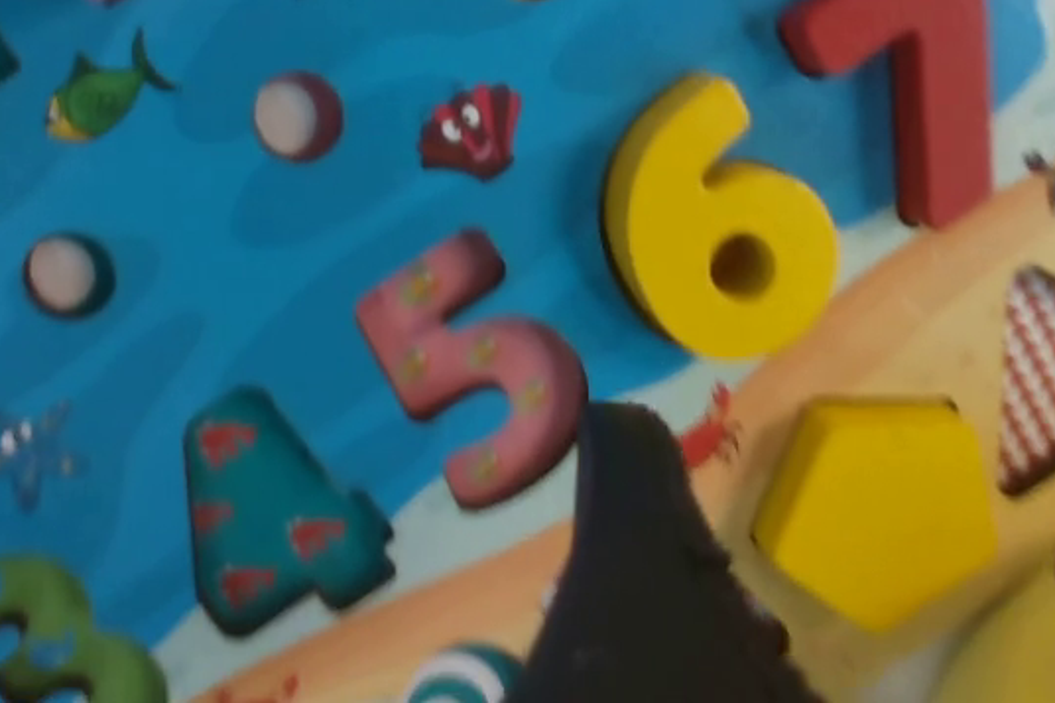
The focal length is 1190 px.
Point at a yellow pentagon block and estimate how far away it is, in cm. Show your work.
Position in the image: (874, 507)
Edges: (756, 514), (992, 514)
Span in the image = 992 - 756 = 236 px
Real span ≈ 3.4 cm
Depth = focal length · real span / span in the image = 1190 · 3.4 / 236 = 17.1 cm
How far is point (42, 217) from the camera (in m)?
0.16
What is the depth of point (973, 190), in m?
0.17
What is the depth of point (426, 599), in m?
0.18
